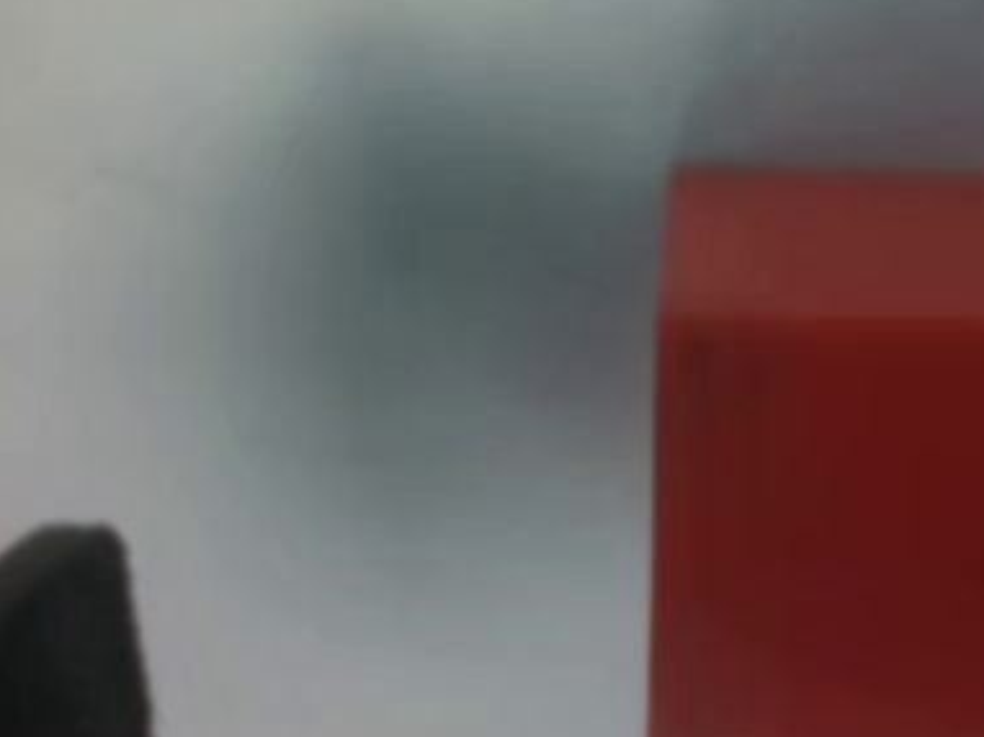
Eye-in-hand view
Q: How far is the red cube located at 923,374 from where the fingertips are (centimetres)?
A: About 2.4 centimetres.
